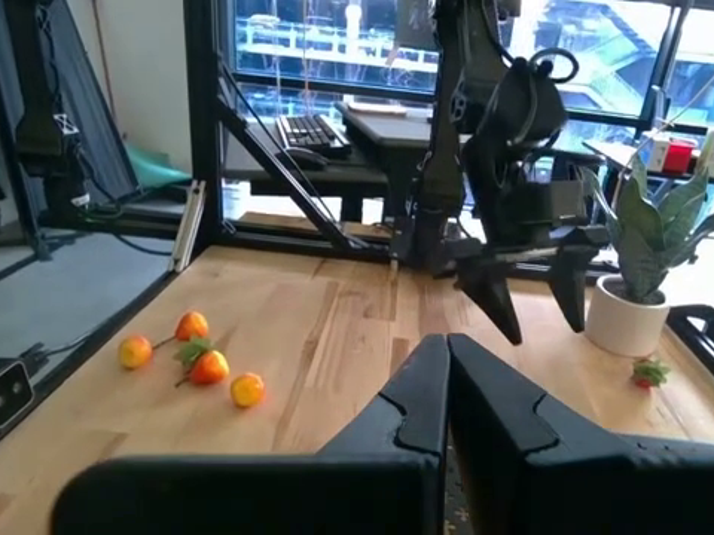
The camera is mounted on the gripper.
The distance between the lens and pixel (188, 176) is 347 centimetres.
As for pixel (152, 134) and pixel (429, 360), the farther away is pixel (152, 134).
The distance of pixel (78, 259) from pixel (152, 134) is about 124 centimetres.
